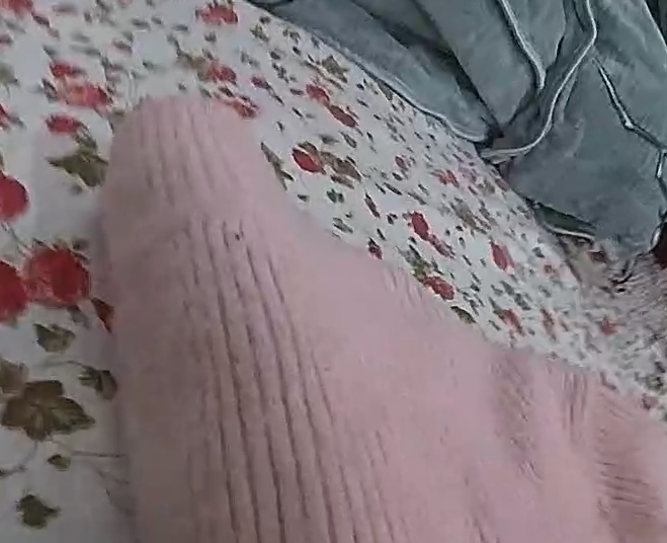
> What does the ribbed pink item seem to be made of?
It seems to be made of soft knitted fabric.
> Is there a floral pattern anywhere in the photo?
Yes, there is a floral pattern in the photo.
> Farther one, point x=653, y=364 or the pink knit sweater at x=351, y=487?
point x=653, y=364
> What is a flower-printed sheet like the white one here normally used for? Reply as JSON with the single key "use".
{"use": "covering a bed or other surface"}
